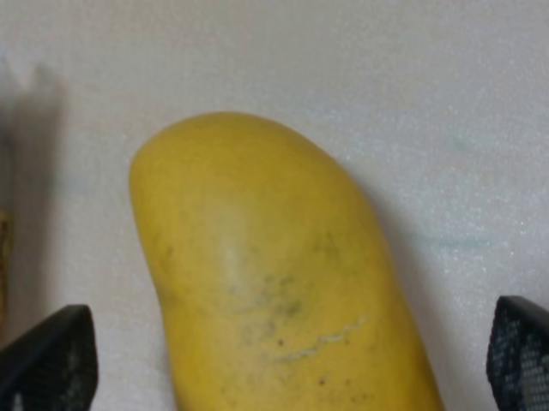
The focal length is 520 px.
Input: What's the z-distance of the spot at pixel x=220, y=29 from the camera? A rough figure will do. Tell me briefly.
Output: The camera is 17 cm from the spot at pixel x=220, y=29.
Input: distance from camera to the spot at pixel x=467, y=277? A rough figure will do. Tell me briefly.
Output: 16 cm from the camera.
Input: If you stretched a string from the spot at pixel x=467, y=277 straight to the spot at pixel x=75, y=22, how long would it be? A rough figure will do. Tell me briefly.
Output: roughly 14 cm
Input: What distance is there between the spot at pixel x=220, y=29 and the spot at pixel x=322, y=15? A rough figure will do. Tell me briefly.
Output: Just about 3 cm.
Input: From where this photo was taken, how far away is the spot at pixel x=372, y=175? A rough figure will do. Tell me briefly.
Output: Roughly 16 cm from the viewpoint.
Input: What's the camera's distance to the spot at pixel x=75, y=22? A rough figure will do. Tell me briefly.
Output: Close to 16 cm.
